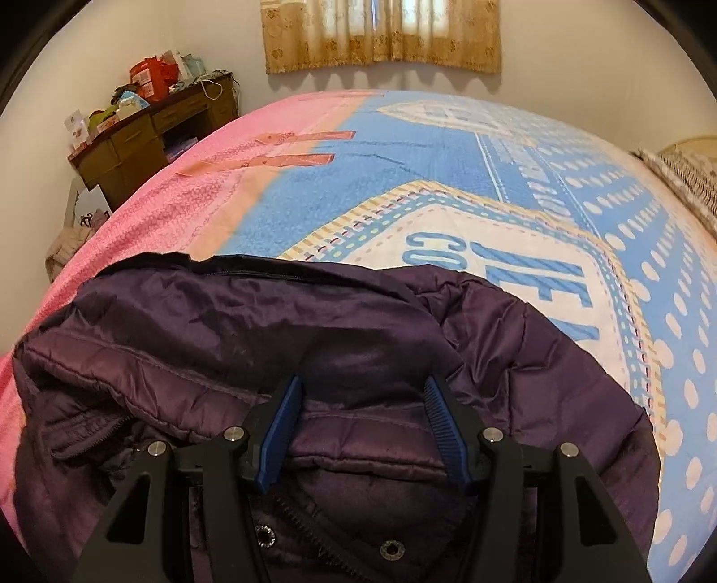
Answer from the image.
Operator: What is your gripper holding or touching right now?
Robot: My gripper's two fingers are at the dark purple jacket, with some of its fabric between them, but I can't tell whether they are gripping it.
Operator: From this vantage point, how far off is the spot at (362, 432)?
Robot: The depth is 9.7 cm.
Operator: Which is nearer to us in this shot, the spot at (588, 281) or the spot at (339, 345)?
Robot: The spot at (339, 345) is nearer.
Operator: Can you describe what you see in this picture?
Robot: A dark purple padded jacket lies on a bed with a pink and blue patterned cover, with my gripper's fingers in front of it, and a cluttered wooden desk and a curtained window in the background.
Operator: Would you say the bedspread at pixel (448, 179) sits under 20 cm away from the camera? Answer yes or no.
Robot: no
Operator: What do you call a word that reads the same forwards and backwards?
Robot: It is called a palindrome.
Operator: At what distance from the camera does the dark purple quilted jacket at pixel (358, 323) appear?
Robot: That's 10.9 cm.
